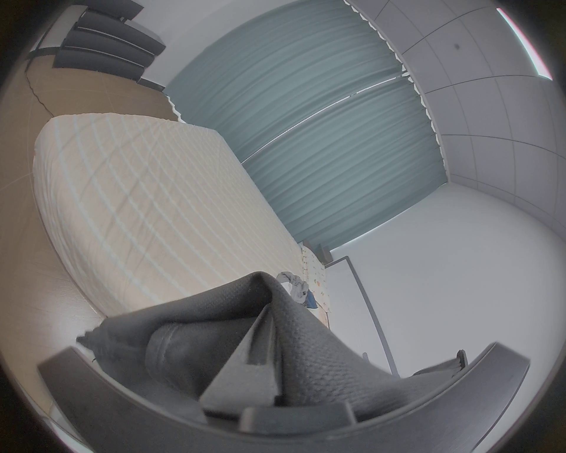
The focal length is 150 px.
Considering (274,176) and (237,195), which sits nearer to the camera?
(237,195)

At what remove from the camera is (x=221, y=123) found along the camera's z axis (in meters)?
1.576

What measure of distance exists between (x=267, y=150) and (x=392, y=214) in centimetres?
192.6

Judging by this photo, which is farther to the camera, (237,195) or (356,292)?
(356,292)

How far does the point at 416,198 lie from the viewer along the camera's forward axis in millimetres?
1772

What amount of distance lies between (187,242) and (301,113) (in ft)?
5.759

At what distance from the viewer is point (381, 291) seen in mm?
1212

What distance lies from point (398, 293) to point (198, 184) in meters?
1.704

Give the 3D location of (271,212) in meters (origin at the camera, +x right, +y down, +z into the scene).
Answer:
(-0.107, -0.142, 1.565)

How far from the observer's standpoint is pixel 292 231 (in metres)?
2.128

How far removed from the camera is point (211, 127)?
1.590m

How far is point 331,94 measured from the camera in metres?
1.361

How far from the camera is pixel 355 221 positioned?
79.09 inches

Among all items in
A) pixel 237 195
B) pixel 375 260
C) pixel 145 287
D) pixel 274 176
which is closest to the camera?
pixel 145 287

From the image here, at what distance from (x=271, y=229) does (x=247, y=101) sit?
1.520 meters

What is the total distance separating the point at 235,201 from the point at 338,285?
1.374 meters

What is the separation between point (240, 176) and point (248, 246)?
0.718m

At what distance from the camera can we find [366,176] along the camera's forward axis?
1.734 meters

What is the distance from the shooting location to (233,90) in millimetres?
1395

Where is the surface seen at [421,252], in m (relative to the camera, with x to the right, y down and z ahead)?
(1.430, 0.266, 1.222)

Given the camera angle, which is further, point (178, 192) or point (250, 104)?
point (250, 104)

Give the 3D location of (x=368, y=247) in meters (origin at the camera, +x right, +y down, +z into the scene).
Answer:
(1.095, 0.273, 1.775)

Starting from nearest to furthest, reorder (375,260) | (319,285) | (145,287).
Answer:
(145,287), (319,285), (375,260)
